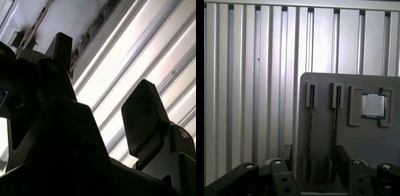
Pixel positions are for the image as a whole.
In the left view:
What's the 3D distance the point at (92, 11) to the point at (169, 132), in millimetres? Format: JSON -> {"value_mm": 127}
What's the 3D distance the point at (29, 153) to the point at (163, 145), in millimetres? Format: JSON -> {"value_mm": 54}
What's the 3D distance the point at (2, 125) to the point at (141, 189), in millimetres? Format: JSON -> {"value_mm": 222}
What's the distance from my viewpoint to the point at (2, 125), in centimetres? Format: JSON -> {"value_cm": 28.3}
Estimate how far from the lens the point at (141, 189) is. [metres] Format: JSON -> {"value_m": 0.085}
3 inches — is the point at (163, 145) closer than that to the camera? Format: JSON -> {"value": false}
